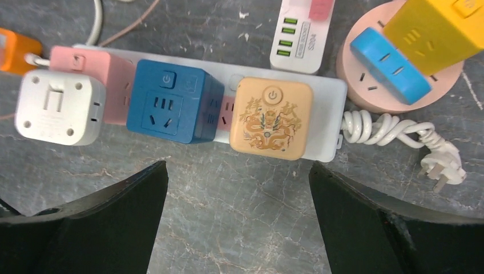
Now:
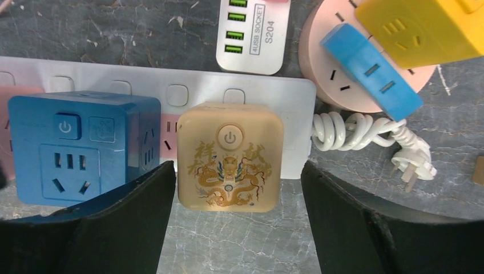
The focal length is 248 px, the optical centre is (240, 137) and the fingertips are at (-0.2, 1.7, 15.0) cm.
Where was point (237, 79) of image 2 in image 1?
[283, 74]
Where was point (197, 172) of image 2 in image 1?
[246, 120]
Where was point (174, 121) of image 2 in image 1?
[232, 103]
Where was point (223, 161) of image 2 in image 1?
[266, 113]
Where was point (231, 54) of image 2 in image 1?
[281, 56]
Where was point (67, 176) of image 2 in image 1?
[159, 113]
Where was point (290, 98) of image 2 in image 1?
[324, 92]
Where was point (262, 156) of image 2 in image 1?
[295, 112]
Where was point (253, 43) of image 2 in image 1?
[298, 49]
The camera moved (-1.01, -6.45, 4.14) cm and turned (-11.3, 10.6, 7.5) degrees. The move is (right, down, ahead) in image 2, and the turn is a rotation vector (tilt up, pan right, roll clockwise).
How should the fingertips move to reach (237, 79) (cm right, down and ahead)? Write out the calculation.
Match in image 1: (283, 74)
Lens distortion: small
With the camera's turn undone = (283, 74) rotated by (11.3, -10.6, -7.5) degrees = (226, 17)
Shift in y = 17 - 79 = -62 px
Pixels from centre = 17 - 137 = -120 px
Depth = (focal length * move down - pixels from centre * move ahead) / shift = (248 * (-6.45) - (-120) * 4.14) / (-62) = (-1599.6 - (-496.8)) / (-62) = -1102.8 / (-62) = 17.8 cm
Right of the camera = (x - centre x) * depth / focal length = (237 - 240) * 17.8 / 248 = -0.2 cm
Down from the camera = (y - centre y) * depth / focal length = (79 - 137) * 17.8 / 248 = -4.2 cm
Offset = (right, down, depth) - fingertips = (-0.2, -4.2, 17.8) - (-0.2, 1.7, 15.0) = (0.0, -5.9, 2.8) cm
Between the fingers? no
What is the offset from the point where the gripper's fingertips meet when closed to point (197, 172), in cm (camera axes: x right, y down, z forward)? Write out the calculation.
Match in image 1: (246, 120)
Lens distortion: small
With the camera's turn undone = (246, 120) rotated by (11.3, -10.6, -7.5) degrees = (193, 71)
Shift in y = 71 - 172 = -101 px
Pixels from centre = 71 - 137 = -66 px
Depth = (focal length * move down - pixels from centre * move ahead) / shift = (248 * (-6.45) - (-66) * 4.14) / (-101) = (-1599.6 - (-273.24)) / (-101) = -1326.36 / (-101) = 13.1 cm
Right of the camera = (x - centre x) * depth / focal length = (197 - 240) * 13.1 / 248 = -2.3 cm
Down from the camera = (y - centre y) * depth / focal length = (172 - 137) * 13.1 / 248 = 1.8 cm
Offset = (right, down, depth) - fingertips = (-2.3, 1.8, 13.1) - (-0.2, 1.7, 15.0) = (-2.1, 0.1, -1.9) cm
Between the fingers? maybe
